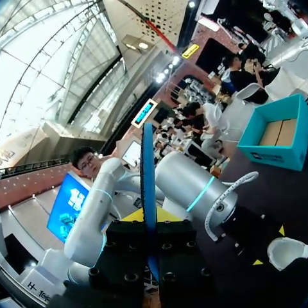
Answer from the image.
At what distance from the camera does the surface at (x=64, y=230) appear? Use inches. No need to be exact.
Around 48 in.
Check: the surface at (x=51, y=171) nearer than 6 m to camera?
yep
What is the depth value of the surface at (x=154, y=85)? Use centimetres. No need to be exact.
About 650 cm.
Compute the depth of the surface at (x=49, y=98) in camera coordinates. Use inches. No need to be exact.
It's roughly 134 in from the lens.
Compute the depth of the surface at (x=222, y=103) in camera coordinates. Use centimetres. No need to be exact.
Around 403 cm.
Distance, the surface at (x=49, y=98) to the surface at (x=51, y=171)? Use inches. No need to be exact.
I'd say 102 in.
